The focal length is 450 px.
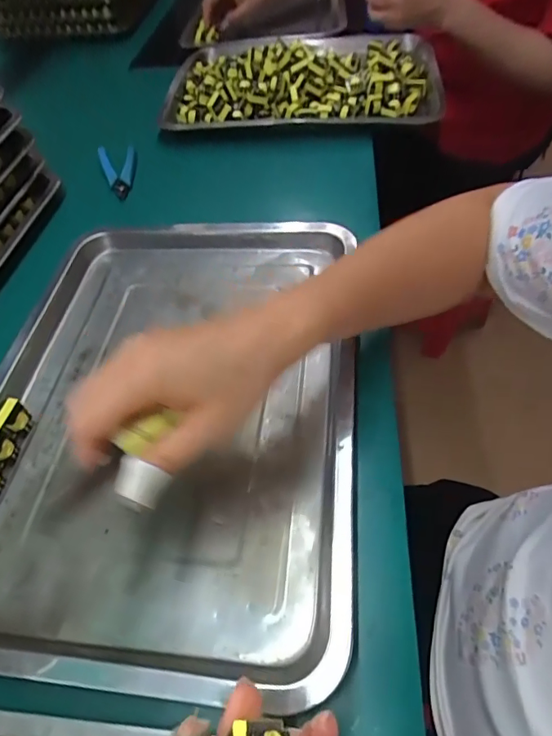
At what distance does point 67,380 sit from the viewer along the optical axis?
0.387m

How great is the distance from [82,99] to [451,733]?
4.051 feet

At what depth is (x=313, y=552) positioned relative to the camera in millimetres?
279

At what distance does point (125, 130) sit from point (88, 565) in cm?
104.9

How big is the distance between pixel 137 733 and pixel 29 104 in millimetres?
1242

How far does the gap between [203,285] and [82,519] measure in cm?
23.7

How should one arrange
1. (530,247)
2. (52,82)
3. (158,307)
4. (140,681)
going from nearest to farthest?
1. (140,681)
2. (530,247)
3. (158,307)
4. (52,82)

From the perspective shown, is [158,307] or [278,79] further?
[278,79]

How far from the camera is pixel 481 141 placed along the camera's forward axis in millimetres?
774

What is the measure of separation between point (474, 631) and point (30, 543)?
0.324m

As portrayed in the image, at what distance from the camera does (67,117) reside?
1045 mm

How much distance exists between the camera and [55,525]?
12.04 inches

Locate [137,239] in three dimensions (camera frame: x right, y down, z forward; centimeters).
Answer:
(-14.6, -13.6, 47.9)

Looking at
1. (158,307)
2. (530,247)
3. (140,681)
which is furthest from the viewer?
(158,307)

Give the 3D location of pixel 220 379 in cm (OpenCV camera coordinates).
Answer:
(-2.9, 0.6, 23.3)

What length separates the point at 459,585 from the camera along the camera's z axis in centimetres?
38.5

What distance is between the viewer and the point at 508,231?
0.299 metres

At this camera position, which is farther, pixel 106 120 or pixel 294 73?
pixel 106 120

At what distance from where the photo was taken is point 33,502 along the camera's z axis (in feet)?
1.050

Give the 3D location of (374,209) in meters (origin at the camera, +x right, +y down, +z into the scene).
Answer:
(0.147, -0.237, 0.678)

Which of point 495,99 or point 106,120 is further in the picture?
point 106,120

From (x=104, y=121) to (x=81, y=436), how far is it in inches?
41.59

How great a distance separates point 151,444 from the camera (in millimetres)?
234
